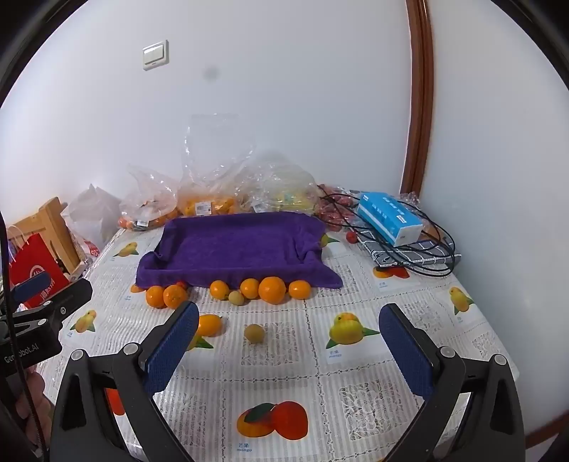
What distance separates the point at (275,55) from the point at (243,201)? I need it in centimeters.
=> 42.6 centimeters
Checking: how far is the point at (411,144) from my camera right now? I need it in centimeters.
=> 57.4 centimeters
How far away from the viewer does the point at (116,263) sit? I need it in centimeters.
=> 41.6 centimeters
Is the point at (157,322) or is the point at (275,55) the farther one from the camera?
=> the point at (275,55)
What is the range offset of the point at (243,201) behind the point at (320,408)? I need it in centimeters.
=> 34.6 centimeters
